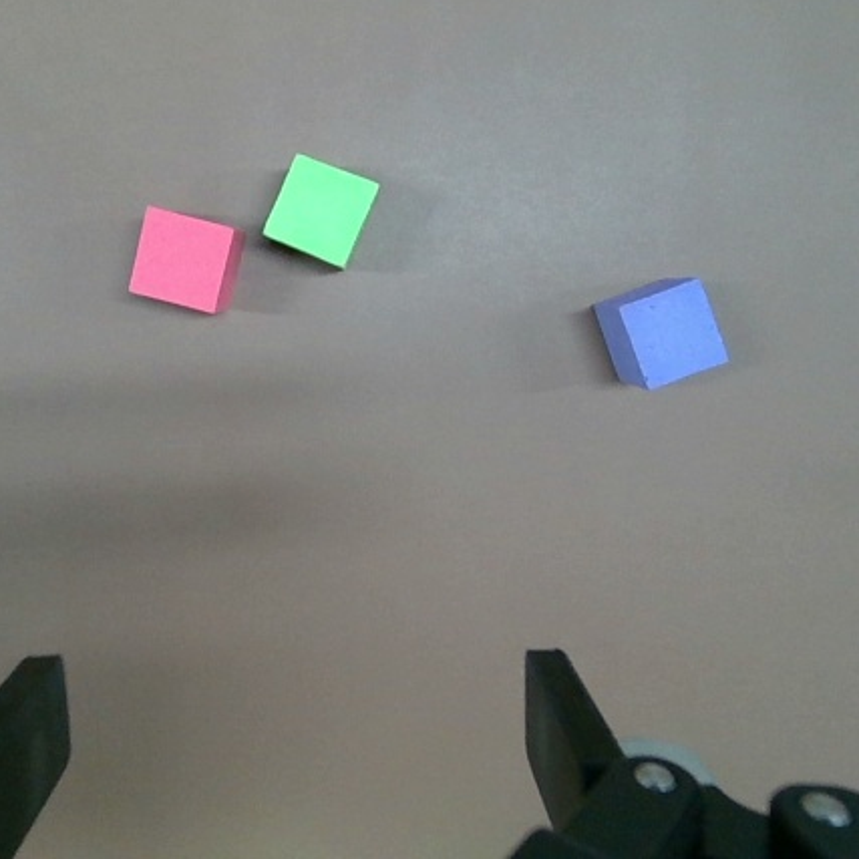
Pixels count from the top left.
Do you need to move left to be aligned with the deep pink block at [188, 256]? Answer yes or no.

Yes

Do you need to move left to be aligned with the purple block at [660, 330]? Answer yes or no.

No

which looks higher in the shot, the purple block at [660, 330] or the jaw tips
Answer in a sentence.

In the shot, the purple block at [660, 330] appears higher than the jaw tips.

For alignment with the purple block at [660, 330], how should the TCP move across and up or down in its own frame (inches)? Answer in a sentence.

The alignment correction needed for the purple block at [660, 330] in gripper coordinates is 8.8 in to the right and 2.0 in up.

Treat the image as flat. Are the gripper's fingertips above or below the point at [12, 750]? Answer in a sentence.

In the image, the gripper's fingertips are above the point at [12, 750].

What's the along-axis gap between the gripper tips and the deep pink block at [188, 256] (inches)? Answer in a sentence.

The forward distance from the fingertips along the gripper's axis to the deep pink block at [188, 256] is 14.6 in.

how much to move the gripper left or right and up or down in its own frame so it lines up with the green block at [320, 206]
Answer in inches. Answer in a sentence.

To line the gripper up with the green block at [320, 206] in its own frame, it should move 0.2 in to the left and 5.2 in up.

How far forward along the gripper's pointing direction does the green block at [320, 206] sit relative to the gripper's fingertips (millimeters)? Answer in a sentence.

Only counting the approach direction, the green block at [320, 206] is forward of the fingertip plane by 370 mm.

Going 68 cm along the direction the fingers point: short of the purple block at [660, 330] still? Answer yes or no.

No

